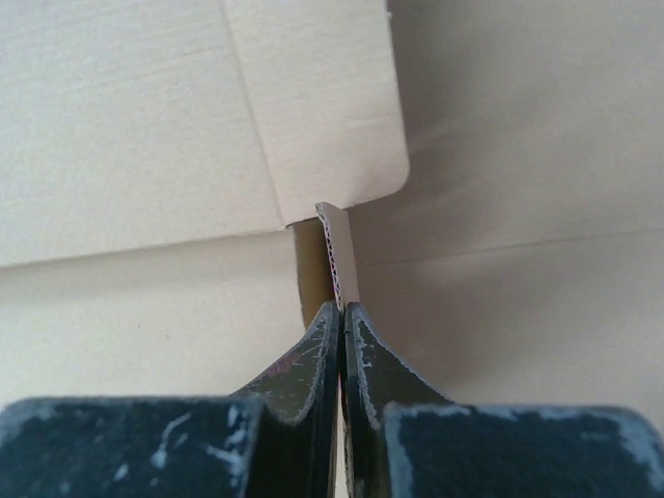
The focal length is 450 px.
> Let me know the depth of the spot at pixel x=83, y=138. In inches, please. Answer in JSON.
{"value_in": 7.1}
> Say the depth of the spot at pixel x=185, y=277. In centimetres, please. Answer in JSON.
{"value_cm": 27.6}
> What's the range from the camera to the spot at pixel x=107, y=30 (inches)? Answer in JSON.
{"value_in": 6.5}
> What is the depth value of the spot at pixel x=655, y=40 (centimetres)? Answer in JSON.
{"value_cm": 19.9}
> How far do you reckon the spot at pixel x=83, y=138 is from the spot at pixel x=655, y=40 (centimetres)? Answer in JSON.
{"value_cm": 25.4}
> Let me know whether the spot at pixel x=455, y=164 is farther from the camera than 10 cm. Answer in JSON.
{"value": true}
